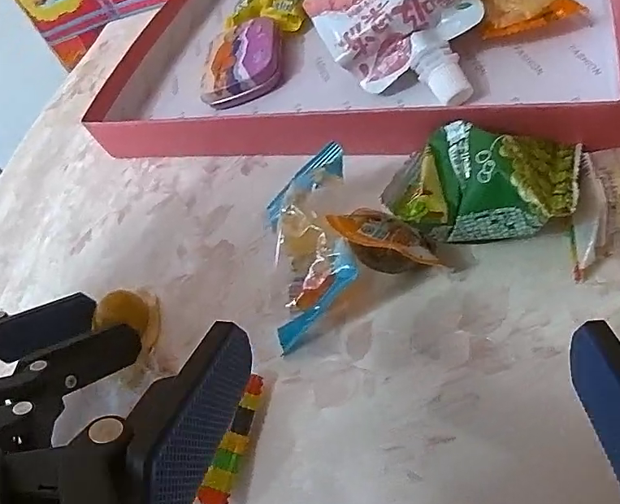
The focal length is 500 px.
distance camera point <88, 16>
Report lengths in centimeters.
Roughly 43.2 centimeters from the viewpoint.
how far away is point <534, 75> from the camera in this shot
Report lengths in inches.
About 7.6 inches.
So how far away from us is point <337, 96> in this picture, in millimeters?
The camera is 234 millimeters from point <337, 96>.
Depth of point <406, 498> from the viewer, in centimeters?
The camera is 13.9 centimeters from point <406, 498>.
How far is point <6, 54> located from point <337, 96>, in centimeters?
About 57.2 centimeters apart.
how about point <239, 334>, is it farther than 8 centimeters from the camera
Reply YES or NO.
YES.
